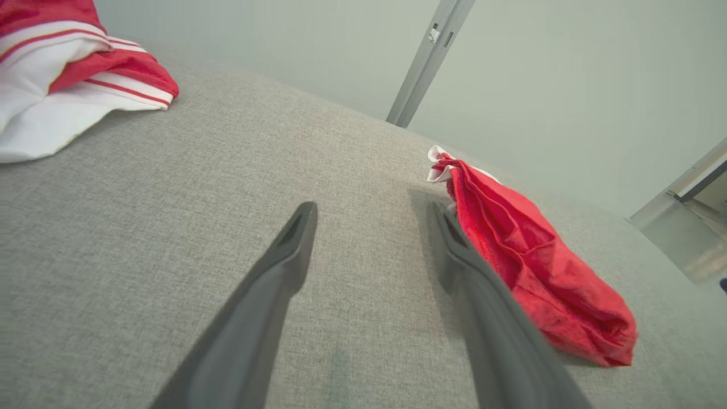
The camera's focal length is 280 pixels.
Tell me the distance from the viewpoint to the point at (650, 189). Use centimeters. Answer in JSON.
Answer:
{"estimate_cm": 90.7}
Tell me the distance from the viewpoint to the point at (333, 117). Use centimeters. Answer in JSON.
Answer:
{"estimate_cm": 35.7}
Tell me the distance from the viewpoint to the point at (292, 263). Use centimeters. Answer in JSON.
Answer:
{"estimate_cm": 7.7}
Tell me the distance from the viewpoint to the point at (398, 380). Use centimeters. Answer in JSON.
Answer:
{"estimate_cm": 15.3}
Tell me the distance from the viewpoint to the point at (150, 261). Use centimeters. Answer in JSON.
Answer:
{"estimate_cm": 14.8}
